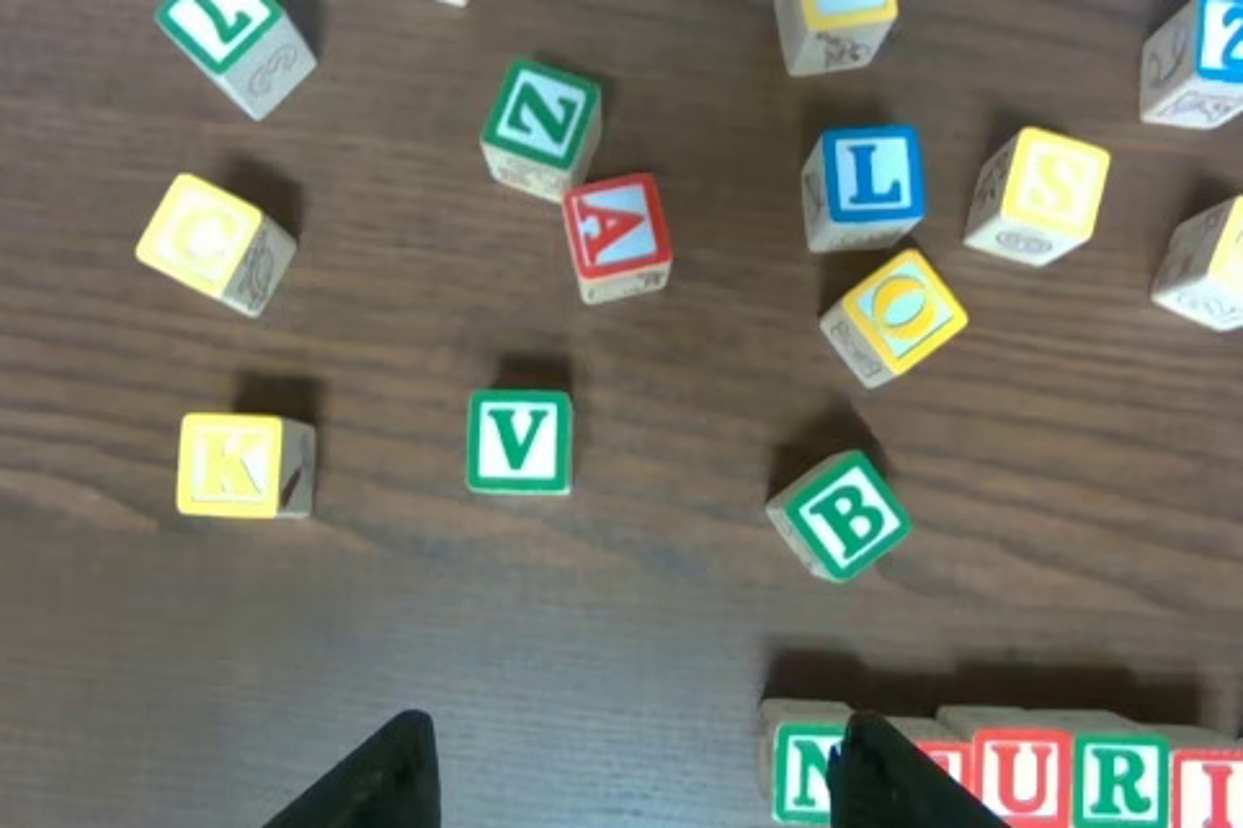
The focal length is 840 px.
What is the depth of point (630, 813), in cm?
27.5
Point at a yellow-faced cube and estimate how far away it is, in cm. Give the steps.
Position in the image: (243, 452)
Opposite edges: (246, 416), (246, 517)
Span in pixels = 517 - 416 = 101 px
Physical span ≈ 3.0 cm
Distance = focal length * physical span / span in pixels = 840 * 3.0 / 101 = 25.0 cm
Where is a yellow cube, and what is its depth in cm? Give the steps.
Position in the image: (896, 318)
Opposite edges: (844, 357), (943, 282)
Span in pixels = sqrt((943 - 844)^2 + (357 - 282)^2) = 124 px
Physical span ≈ 3.7 cm
Distance = focal length * physical span / span in pixels = 840 * 3.7 / 124 = 25.1 cm
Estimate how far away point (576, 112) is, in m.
0.257
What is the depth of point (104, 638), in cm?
27.3
